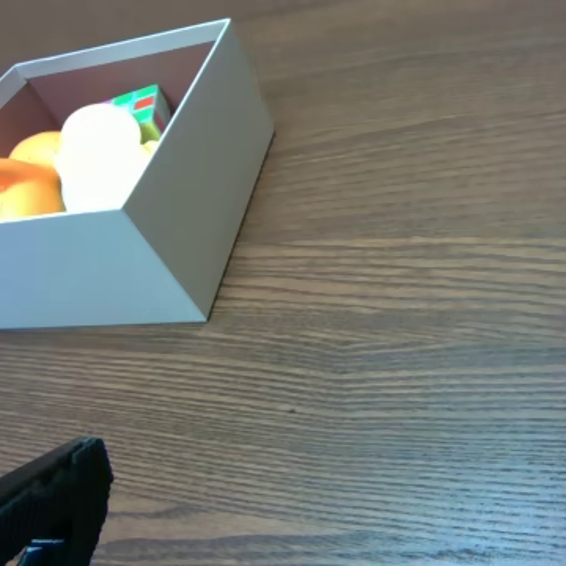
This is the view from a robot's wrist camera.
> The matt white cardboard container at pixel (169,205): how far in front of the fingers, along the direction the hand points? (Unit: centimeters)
About 18.3 centimeters
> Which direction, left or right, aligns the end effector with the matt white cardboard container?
Left
